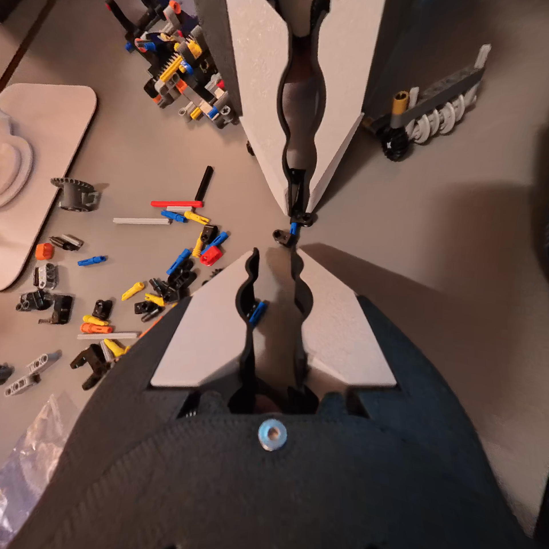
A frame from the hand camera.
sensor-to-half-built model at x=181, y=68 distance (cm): 18.9
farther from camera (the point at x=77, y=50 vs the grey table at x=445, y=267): point at x=77, y=50
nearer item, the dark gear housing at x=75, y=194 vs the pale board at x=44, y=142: dark gear housing
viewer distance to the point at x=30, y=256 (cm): 21.9
